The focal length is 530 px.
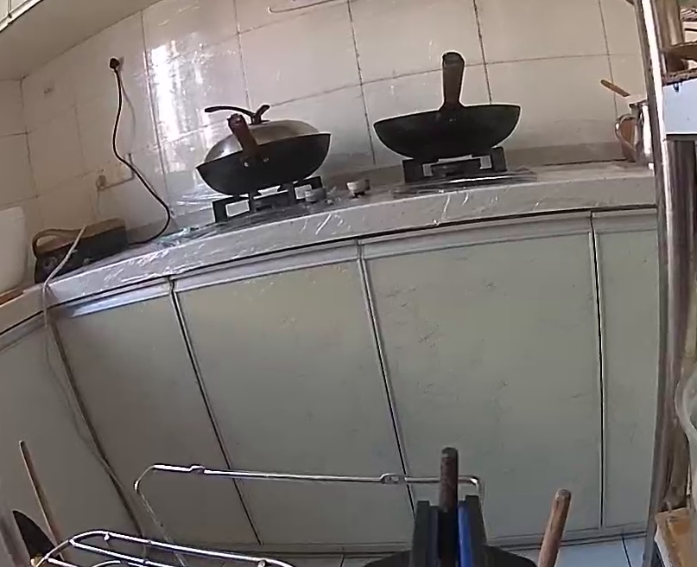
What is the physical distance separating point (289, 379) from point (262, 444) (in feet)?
0.58

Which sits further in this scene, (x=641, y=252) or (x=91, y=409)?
(x=91, y=409)

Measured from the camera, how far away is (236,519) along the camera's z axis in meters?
1.16

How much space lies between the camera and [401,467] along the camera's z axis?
1.01m

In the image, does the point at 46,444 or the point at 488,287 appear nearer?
the point at 488,287

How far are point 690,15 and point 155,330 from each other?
104.5 cm

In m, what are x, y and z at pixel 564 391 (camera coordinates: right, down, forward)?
(0.387, 0.190, 0.888)

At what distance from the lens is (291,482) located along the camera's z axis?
1.08m

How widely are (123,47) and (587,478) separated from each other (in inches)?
71.14

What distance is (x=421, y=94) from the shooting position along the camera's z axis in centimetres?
136.5

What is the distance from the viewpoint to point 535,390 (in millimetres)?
901

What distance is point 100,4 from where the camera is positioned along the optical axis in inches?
52.27

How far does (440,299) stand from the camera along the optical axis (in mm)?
905

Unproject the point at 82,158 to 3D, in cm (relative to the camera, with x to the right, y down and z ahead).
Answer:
(-92.9, -46.0, 165.6)

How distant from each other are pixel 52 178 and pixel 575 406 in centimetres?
182.1

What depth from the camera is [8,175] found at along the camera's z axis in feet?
5.32

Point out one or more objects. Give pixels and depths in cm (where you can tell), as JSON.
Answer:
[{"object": "steel shelf post", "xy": [671, 258], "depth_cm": 37.0}, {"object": "dark wooden chopstick", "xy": [448, 478]}]

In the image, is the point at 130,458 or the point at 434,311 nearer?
the point at 434,311
